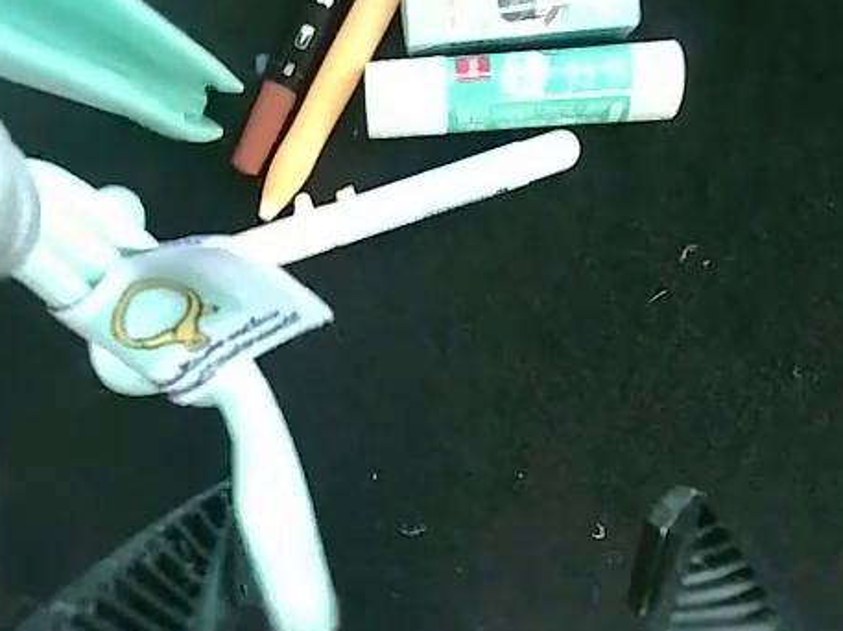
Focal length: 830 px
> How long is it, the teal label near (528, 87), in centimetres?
5.0 cm
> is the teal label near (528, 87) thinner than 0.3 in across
No
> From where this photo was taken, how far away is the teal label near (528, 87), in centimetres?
23.1 cm
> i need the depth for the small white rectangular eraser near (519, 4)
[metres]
0.231 m
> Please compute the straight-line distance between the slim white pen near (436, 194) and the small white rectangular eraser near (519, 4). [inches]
2.2 in
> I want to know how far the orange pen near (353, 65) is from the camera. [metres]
0.239 m
